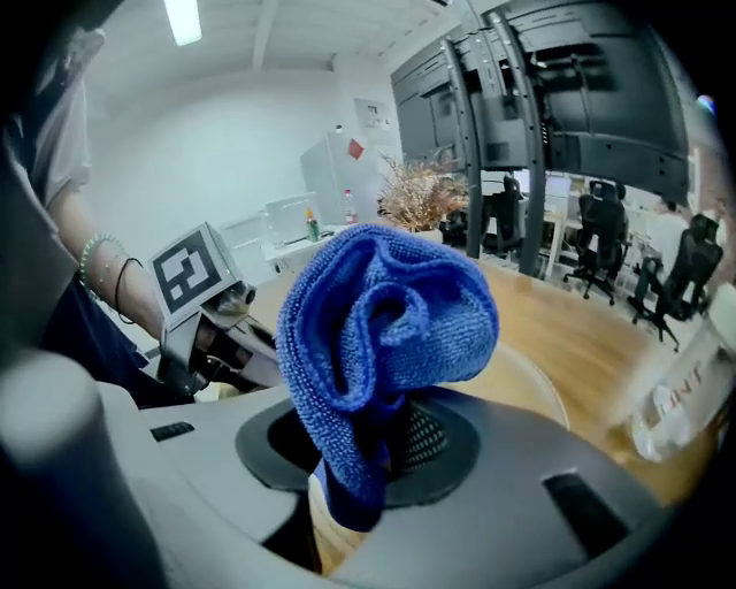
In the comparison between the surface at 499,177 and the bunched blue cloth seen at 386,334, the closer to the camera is the bunched blue cloth seen at 386,334.
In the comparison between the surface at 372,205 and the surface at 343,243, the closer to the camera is the surface at 343,243.
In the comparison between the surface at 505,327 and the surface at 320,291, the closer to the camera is the surface at 320,291.
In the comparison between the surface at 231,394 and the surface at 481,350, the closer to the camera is the surface at 481,350.
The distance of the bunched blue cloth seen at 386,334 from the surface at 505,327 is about 244 mm.
